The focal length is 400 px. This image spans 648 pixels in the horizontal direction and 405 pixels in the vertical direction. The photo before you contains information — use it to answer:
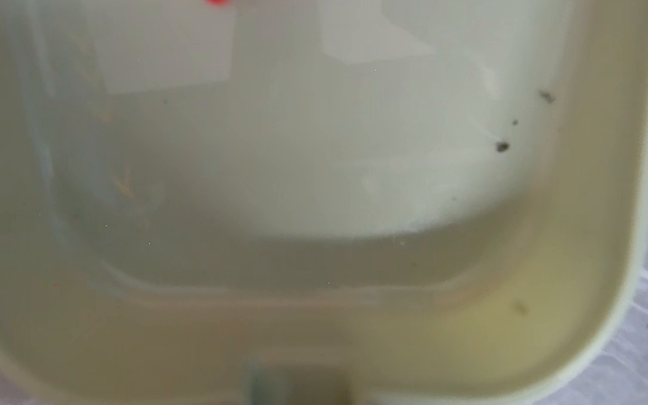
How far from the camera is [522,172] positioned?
0.093 metres

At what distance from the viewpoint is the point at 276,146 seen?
8.6 cm

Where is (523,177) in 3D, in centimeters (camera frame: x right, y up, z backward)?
(4.5, 0.6, -9.4)

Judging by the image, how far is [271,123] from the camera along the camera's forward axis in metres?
0.084

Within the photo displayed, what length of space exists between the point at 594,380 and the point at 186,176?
120mm

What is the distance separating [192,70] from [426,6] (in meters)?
0.050

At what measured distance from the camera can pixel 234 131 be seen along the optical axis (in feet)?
0.274

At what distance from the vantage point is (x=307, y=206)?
9.1cm

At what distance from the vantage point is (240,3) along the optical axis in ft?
0.245

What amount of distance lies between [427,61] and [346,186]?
0.031 metres

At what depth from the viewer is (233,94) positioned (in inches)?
3.18

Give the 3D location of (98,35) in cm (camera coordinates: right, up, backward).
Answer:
(-4.5, 3.1, -7.4)

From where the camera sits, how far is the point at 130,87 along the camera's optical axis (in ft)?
0.256

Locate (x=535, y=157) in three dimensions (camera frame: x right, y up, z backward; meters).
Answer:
(0.047, 0.010, -0.092)

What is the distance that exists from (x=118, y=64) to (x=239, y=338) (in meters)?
0.059

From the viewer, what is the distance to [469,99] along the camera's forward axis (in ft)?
0.283

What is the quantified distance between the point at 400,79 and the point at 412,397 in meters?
0.057

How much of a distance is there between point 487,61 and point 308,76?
0.038 meters
